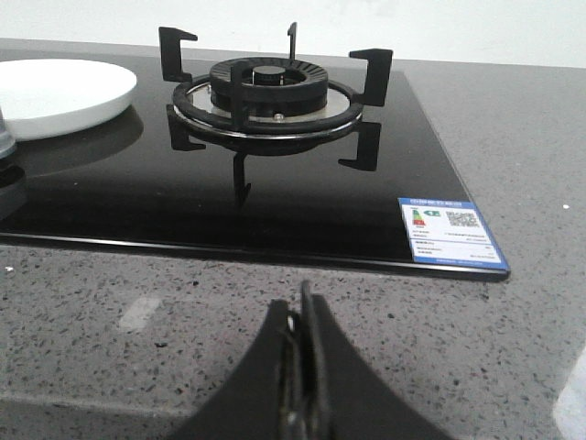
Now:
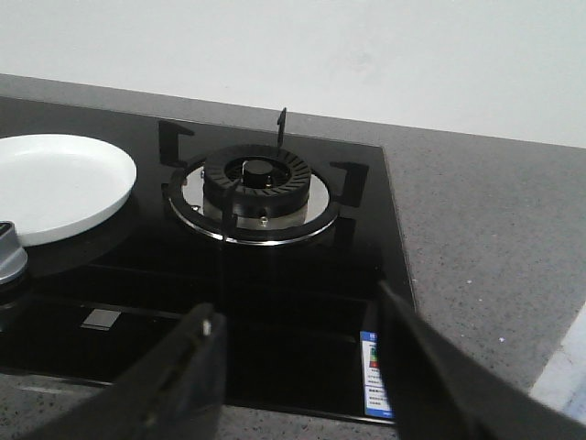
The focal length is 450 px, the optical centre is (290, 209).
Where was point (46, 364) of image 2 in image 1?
[32, 231]
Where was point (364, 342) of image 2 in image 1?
[404, 205]
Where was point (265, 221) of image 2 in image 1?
[280, 118]
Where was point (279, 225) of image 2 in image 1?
[296, 120]
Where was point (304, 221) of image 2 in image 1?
[324, 117]
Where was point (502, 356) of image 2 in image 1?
[570, 219]
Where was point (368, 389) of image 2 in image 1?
[414, 241]
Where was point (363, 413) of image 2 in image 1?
[411, 260]
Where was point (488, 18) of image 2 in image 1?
out of view
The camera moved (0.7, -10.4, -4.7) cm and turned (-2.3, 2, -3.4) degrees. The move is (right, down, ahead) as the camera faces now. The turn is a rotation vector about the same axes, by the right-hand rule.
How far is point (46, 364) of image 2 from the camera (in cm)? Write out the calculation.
Match in image 1: (32, 231)
Lens distortion: small
Without the rotation = (32, 231) rotated by (2.3, -2, 3.4) degrees = (10, 197)
Disparity in y = 197 − 364 = -167 px
Pixels from centre = 197 − 209 = -12 px
Depth = (focal length × move down − pixels from centre × move ahead) / disparity = (450 × (-10.4) − (-12) × (-4.7)) / (-167) = (-4680 − 56.4) / (-167) = -4736.4 / (-167) = 28.4 cm
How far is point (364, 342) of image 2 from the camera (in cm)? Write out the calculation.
Match in image 1: (404, 205)
Lens distortion: small
Without the rotation = (404, 205) rotated by (2.3, -2, 3.4) degrees = (388, 193)
Disparity in y = 193 − 342 = -149 px
Pixels from centre = 193 − 209 = -16 px
Depth = (focal length × move down − pixels from centre × move ahead) / disparity = (450 × (-10.4) − (-16) × (-4.7)) / (-149) = (-4680 − 75.2) / (-149) = -4755.2 / (-149) = 31.9 cm
